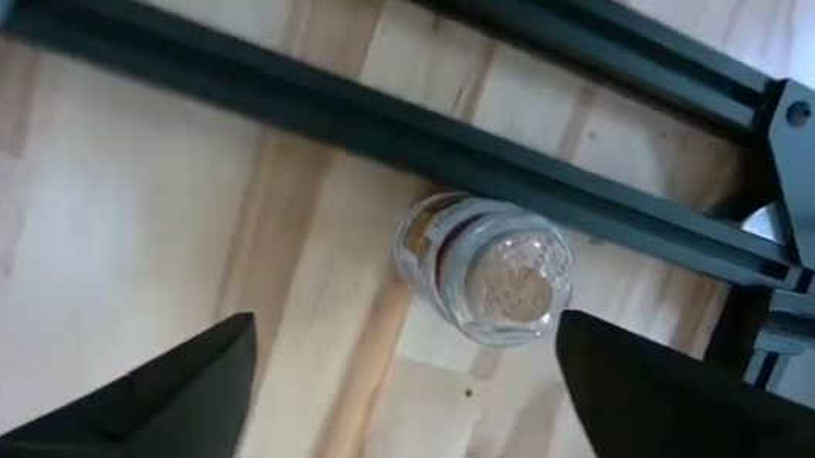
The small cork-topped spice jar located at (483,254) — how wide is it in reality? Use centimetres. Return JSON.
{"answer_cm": 3.7}
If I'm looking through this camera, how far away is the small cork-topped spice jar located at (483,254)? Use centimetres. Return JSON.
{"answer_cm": 13.0}
